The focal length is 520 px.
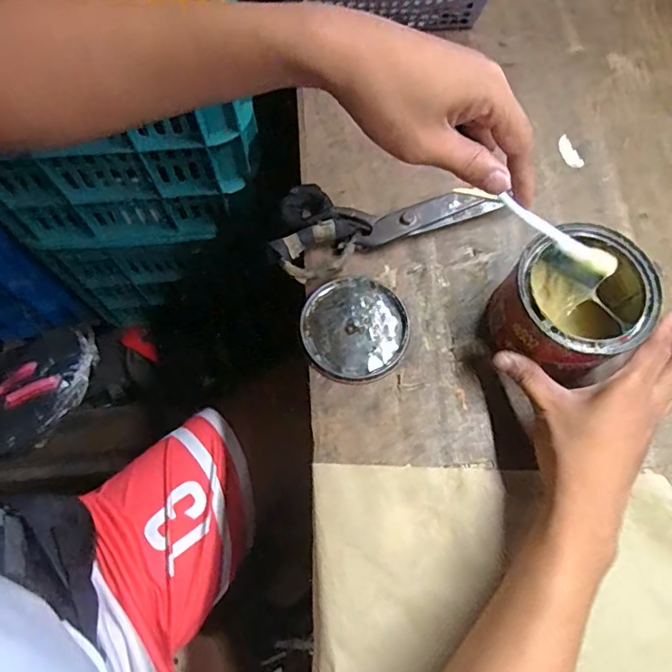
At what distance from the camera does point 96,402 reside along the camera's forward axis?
92.1 cm

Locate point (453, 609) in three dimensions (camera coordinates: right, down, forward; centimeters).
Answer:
(8.4, 19.6, 36.6)

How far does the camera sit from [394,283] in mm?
468

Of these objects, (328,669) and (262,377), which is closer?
(328,669)

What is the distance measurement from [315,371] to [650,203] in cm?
36.1

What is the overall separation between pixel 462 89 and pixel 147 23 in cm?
17.0

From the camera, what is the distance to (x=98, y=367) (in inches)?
36.26

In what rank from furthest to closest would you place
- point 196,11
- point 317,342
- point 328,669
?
1. point 317,342
2. point 328,669
3. point 196,11

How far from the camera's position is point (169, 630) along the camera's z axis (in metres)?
0.512

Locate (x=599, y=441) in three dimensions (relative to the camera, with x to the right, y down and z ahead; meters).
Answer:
(0.176, 0.070, 0.342)

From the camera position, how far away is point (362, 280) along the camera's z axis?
463mm

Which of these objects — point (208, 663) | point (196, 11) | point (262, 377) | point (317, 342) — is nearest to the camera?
point (196, 11)

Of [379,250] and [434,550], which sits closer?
[434,550]

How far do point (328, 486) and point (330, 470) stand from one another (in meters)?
0.013

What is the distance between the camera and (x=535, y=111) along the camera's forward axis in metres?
0.530

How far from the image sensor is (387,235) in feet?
1.538

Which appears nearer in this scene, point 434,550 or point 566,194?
point 434,550

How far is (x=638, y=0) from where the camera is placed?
57.9 centimetres

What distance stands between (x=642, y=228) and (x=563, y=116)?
0.140 m

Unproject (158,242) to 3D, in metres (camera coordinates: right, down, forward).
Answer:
(-0.242, -0.127, 0.713)

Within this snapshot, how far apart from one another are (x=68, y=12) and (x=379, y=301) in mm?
289

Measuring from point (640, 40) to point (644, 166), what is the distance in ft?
0.518

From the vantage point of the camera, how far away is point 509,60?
55.4 cm
